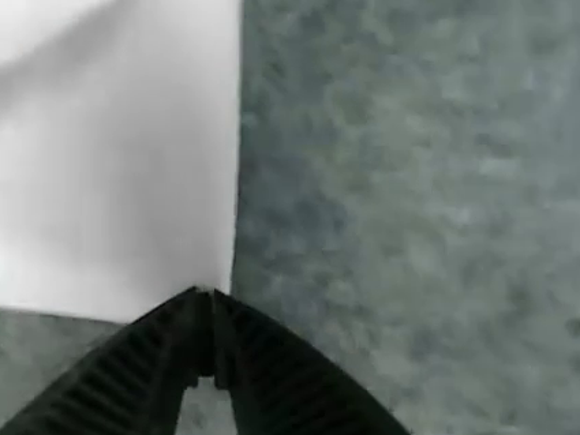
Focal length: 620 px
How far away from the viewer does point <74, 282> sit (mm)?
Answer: The depth is 130 mm.
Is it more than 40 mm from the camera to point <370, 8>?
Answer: yes
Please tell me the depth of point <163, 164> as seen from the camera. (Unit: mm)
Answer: Somewhere near 113 mm.
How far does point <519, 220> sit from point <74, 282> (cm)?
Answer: Estimated: 8.9 cm.
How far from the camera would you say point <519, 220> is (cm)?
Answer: It's about 11.0 cm away.
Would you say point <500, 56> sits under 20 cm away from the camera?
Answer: yes
